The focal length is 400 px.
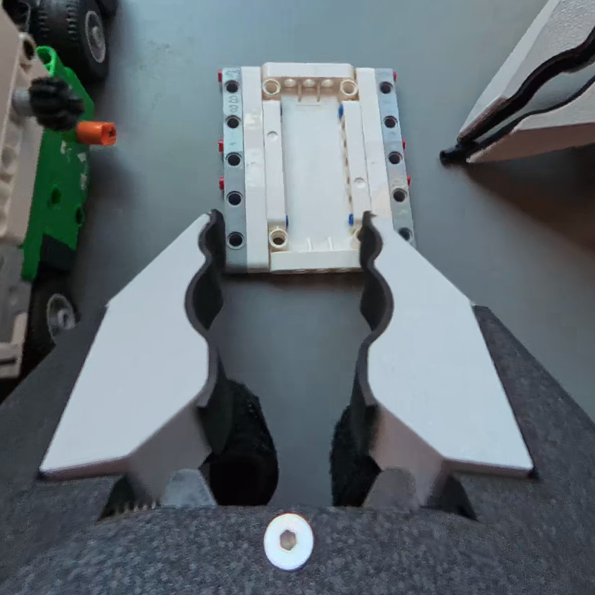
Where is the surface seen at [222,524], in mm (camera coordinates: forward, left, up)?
(54, 9, -28)

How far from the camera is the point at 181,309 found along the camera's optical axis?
0.093 metres

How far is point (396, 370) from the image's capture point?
3.13 inches

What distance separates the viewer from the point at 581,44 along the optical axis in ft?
0.420

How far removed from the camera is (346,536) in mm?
53

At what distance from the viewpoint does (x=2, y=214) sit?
0.095m

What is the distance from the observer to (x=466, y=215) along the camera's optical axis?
16.3 cm

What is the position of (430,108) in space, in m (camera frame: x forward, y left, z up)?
(0.170, -0.059, 0.084)

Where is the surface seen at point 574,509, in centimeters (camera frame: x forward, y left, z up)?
(6.0, -3.9, -2.9)

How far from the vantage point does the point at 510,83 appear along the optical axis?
14.2 centimetres

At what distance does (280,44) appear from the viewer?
0.168 meters

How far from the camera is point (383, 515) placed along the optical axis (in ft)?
0.180
